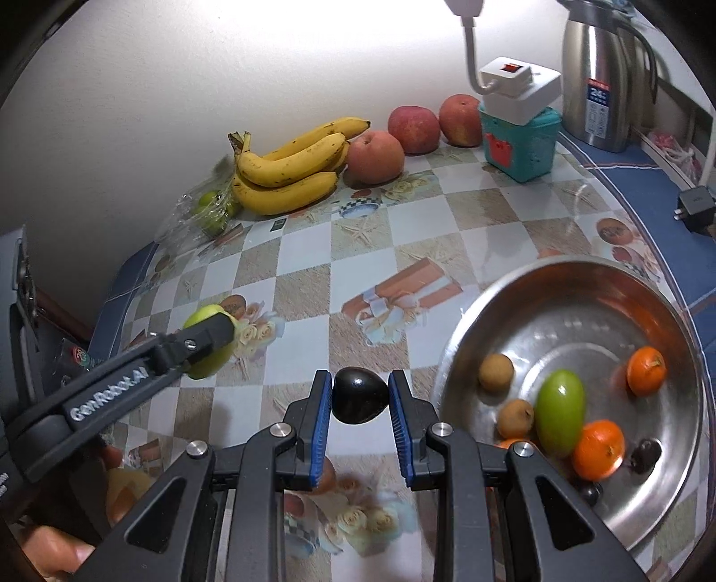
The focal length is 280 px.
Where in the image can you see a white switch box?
(522,87)

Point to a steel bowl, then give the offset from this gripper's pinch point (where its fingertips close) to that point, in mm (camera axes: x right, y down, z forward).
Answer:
[452,358], offset (59, -5, 33)

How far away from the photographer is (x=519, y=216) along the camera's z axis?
0.761ft

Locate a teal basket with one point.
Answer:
[519, 143]

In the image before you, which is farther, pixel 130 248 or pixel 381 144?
pixel 130 248

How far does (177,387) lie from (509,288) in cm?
36.0

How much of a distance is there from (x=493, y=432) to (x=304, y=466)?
147 mm

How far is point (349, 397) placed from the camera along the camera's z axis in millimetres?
113

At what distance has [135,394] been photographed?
0.07m

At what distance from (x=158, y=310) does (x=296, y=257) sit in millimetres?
272

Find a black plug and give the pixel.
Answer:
(694, 208)

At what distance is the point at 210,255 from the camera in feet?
1.23

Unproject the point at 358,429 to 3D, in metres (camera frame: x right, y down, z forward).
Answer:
(0.002, 0.091, 0.191)

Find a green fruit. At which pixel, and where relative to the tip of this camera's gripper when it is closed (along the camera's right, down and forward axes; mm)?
(560,411), offset (119, 24, -9)

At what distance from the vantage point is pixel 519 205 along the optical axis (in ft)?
0.79

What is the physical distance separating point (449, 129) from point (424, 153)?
0.173ft

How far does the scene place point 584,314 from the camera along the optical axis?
0.542 ft

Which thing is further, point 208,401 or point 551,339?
point 208,401

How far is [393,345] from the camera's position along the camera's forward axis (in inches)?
8.48

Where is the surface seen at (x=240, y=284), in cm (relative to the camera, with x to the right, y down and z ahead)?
(-14.2, -2.8, 31.6)

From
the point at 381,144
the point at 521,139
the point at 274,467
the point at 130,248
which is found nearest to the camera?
the point at 274,467

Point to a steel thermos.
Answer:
[598, 76]

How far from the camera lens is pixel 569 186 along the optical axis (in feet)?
0.75
